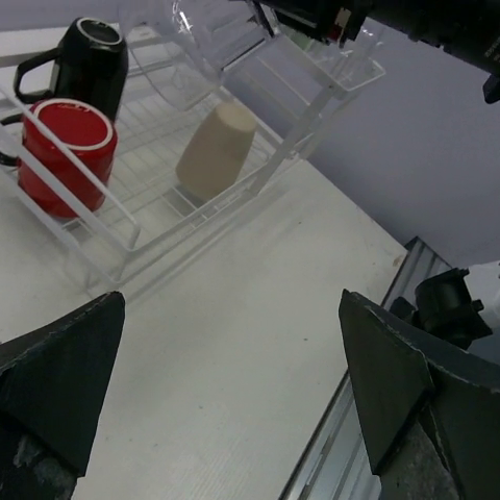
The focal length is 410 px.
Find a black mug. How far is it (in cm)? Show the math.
Pixel: (90, 57)
Endpoints: (36, 56), (126, 74)
Size in pixels = √((126 − 36)² + (74 − 56)²) = 92 px
Actual size ≈ 9.5 cm
Depth = focal length × actual size ÷ size in pixels = 410 × 9.5 ÷ 92 = 42.3 cm
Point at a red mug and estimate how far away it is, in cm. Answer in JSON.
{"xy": [88, 132], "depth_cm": 37.8}
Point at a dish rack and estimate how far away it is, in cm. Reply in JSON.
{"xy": [147, 216], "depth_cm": 52.4}
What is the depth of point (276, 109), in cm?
82.7
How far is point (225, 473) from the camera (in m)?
0.385
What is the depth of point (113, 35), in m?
0.442
